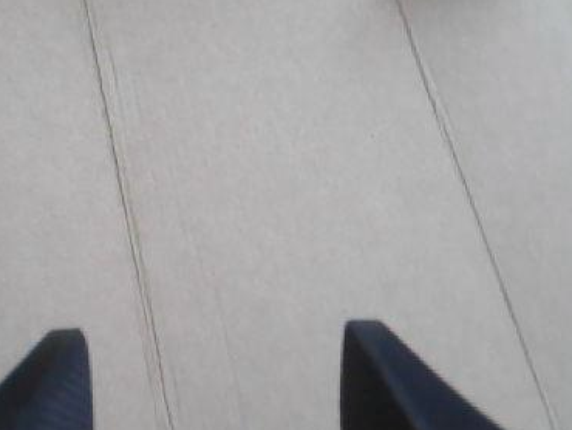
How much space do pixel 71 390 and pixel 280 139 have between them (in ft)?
0.869

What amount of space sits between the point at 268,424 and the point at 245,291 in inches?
2.11

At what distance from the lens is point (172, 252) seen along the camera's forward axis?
12.38 inches

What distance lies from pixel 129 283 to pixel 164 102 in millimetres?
87

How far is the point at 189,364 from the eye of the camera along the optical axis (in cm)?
30.0

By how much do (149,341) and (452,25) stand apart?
0.257 meters

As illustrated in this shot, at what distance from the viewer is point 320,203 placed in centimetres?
35.6

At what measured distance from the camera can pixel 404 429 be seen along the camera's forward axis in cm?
9.1

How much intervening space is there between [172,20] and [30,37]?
0.229ft

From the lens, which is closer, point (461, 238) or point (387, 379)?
point (387, 379)

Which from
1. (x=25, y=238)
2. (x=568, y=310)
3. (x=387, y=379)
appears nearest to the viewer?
(x=387, y=379)

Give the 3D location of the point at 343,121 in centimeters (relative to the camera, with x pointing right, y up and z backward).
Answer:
(2.8, 4.6, -38.0)

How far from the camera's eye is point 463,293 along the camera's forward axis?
371 mm

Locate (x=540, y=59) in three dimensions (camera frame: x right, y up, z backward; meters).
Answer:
(0.146, 0.090, -0.457)

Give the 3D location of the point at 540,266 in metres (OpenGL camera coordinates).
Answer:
(0.125, -0.025, -0.398)

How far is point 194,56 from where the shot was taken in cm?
35.6

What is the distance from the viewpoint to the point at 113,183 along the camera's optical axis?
0.314m

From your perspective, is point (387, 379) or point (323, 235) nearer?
point (387, 379)

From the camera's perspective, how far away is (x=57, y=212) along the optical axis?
299 mm

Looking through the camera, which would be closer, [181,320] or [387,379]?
[387,379]

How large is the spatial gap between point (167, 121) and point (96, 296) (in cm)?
8.8

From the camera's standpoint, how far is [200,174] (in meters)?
0.334

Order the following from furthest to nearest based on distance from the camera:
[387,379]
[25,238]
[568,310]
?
1. [568,310]
2. [25,238]
3. [387,379]
